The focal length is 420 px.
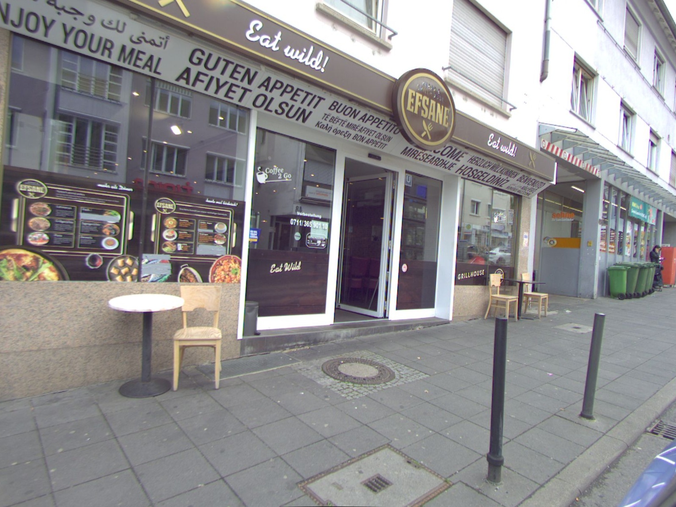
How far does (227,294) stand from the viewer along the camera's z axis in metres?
4.47

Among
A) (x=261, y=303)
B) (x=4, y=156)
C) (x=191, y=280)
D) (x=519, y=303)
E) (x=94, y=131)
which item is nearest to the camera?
(x=4, y=156)

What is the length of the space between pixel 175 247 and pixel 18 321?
4.49 feet

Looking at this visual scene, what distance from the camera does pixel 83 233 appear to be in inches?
141

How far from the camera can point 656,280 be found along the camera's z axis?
47.8 feet

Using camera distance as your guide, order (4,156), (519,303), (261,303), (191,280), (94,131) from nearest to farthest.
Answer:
(4,156), (191,280), (261,303), (94,131), (519,303)

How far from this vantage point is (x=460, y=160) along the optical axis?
22.7 ft

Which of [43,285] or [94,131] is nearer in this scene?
[43,285]

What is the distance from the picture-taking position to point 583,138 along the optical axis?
389 inches

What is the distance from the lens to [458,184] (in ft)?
24.0

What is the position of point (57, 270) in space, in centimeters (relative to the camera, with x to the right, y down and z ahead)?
(-235, 14, 349)

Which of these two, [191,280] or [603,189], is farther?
[603,189]

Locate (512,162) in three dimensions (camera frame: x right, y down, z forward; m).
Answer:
(3.09, -1.55, 7.44)

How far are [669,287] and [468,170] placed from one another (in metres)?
13.5

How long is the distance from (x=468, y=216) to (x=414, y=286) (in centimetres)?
348

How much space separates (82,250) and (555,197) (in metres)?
14.7

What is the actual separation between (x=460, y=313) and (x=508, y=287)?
181 centimetres

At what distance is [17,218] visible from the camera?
3200 mm

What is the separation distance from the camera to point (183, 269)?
4.18 m

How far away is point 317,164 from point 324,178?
1.55 meters

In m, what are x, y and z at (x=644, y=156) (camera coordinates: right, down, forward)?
(10.67, -3.26, 14.69)

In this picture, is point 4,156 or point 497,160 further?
point 497,160

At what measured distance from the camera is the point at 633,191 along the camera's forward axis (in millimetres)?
14040
